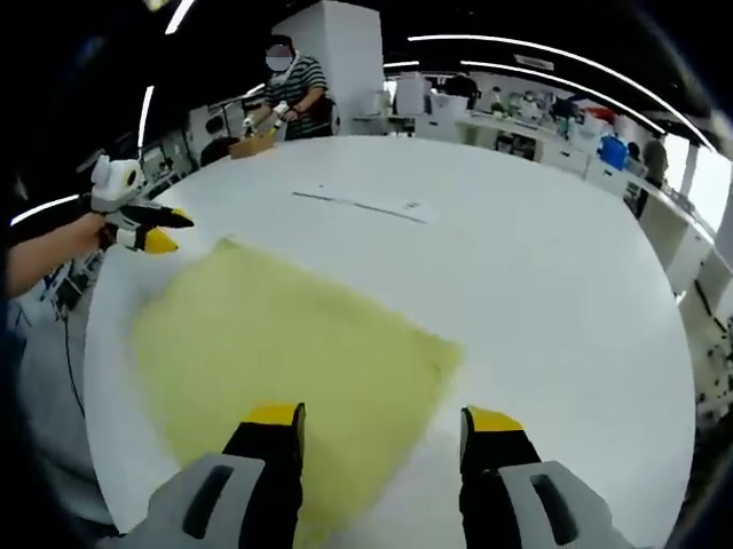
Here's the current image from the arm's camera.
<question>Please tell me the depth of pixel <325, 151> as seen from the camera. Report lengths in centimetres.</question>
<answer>approx. 71 centimetres</answer>
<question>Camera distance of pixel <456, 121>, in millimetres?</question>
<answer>approx. 1651 millimetres</answer>
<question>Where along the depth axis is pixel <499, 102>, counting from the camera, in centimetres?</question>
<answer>approx. 322 centimetres</answer>
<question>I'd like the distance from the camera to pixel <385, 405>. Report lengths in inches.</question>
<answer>approx. 6 inches</answer>
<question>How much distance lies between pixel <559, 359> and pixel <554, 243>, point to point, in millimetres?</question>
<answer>approx. 193 millimetres</answer>
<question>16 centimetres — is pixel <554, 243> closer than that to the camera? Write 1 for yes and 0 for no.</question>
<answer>0</answer>
